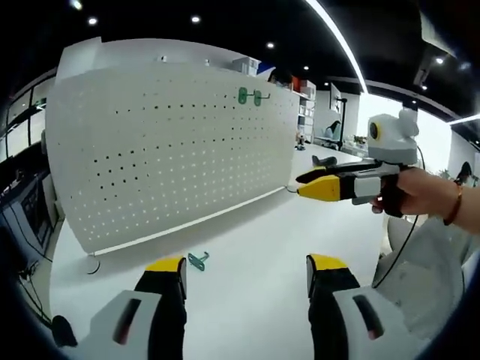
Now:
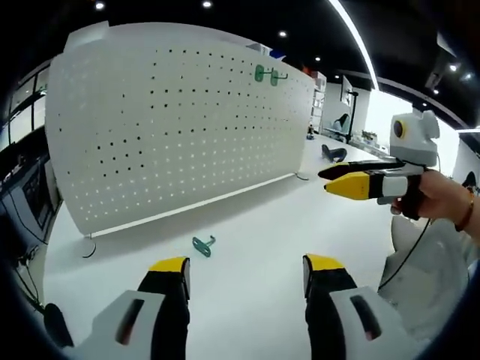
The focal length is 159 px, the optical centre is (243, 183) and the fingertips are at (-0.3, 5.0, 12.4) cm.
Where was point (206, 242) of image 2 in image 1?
[200, 257]
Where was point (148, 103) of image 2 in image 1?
[142, 131]
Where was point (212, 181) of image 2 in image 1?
[204, 200]
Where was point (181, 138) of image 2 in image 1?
[173, 163]
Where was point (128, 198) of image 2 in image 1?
[128, 219]
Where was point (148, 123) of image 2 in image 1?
[143, 150]
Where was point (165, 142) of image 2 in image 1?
[159, 168]
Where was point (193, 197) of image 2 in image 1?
[187, 216]
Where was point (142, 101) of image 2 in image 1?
[135, 129]
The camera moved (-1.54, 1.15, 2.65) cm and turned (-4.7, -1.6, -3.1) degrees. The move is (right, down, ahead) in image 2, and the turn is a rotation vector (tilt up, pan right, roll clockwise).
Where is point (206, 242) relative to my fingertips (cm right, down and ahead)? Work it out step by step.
Same point in image 1: (200, 257)
Lens distortion: small
Corrected for the turn = (200, 257) rotated by (4.7, 1.6, 3.1) degrees = (203, 239)
Parallax in x = 203 - 206 = -3 px, too small to triangulate
Estimated depth ≈ 27.7 cm
Right of the camera ≈ -6.9 cm
Down from the camera ≈ 10.9 cm
Offset = (right, down, depth) - fingertips = (-6.9, 10.9, 27.7) - (-0.3, 5.0, 12.4) = (-6.6, 5.9, 15.3) cm
Between the fingers? no
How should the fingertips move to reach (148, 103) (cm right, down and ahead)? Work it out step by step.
Same point in image 1: (142, 131)
Lens distortion: too large to triangulate
Estimated depth ≈ 20.5 cm
Right of the camera ≈ -15.8 cm
Down from the camera ≈ -13.3 cm
Offset = (right, down, depth) - fingertips = (-15.8, -13.3, 20.5) - (-0.3, 5.0, 12.4) = (-15.5, -18.3, 8.1) cm
Between the fingers? no
